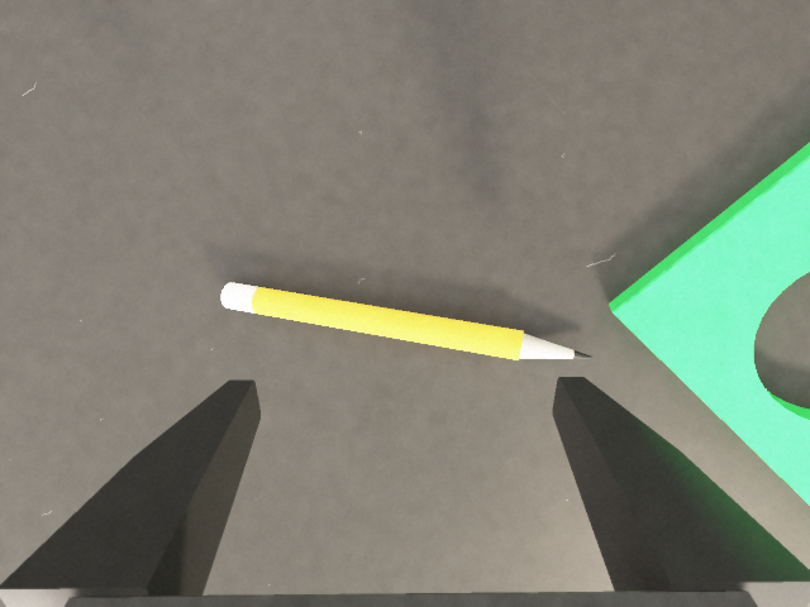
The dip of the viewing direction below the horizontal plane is 67°.
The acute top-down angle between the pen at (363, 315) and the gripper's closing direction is 5°.
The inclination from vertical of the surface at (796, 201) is 90°.
